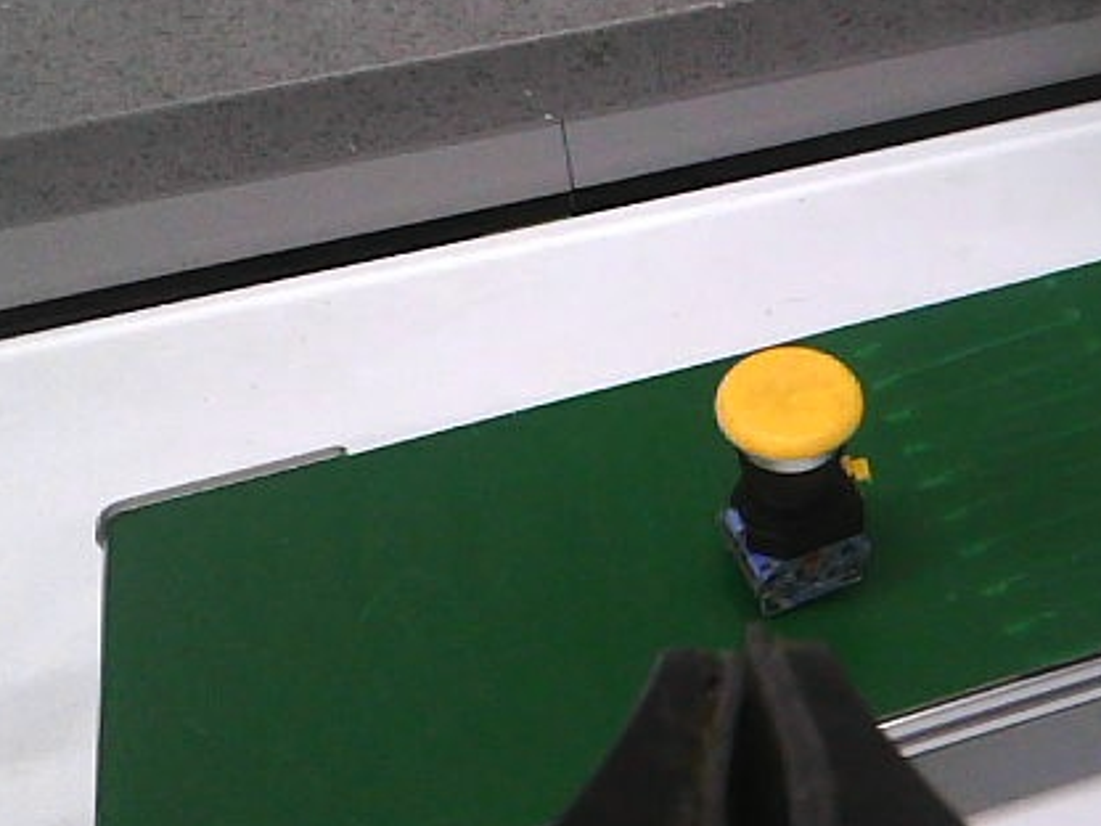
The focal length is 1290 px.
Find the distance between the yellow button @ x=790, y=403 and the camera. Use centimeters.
31.4 cm
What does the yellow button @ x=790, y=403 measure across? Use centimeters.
3.6 cm
